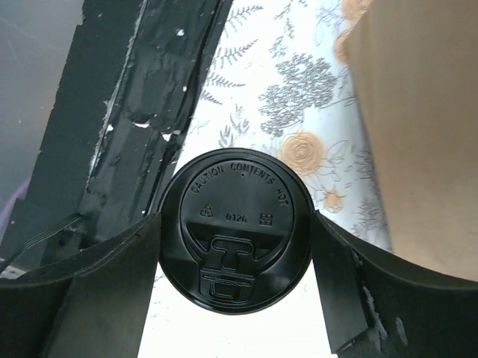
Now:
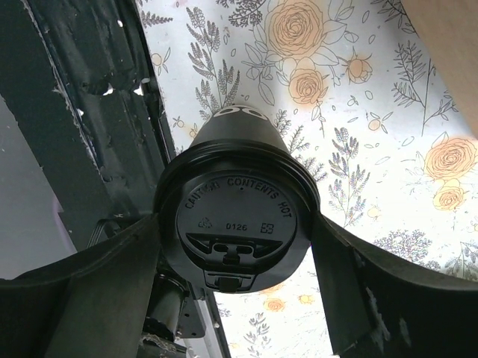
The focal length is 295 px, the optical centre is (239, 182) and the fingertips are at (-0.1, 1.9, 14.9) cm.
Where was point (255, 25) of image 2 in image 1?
[275, 137]
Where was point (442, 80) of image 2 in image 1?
[387, 238]
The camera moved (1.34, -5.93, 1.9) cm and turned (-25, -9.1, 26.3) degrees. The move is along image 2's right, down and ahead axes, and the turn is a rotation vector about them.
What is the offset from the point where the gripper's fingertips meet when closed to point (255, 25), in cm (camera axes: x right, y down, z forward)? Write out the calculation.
In image 1: (275, 137)
Lens distortion: small
Without the rotation = (275, 137) rotated by (25, 9.1, -26.3) degrees = (271, -41)
Parallax in y = -41 - 25 = -66 px
Pixels from centre = -41 - 182 = -223 px
Depth = (focal length * move down - pixels from centre * move ahead) / parallax = (295 * (-5.93) - (-223) * 1.9) / (-66) = (-1749.35 - (-423.7)) / (-66) = -1325.65 / (-66) = 20.1 cm
Right of the camera = (x - centre x) * depth / focal length = (255 - 239) * 20.1 / 295 = 1.1 cm
Down from the camera = (y - centre y) * depth / focal length = (25 - 182) * 20.1 / 295 = -10.7 cm
Offset = (right, down, depth) - fingertips = (1.1, -10.7, 20.1) - (-0.1, 1.9, 14.9) = (1.2, -12.6, 5.2) cm
Would closing now pinch that exact spot? no
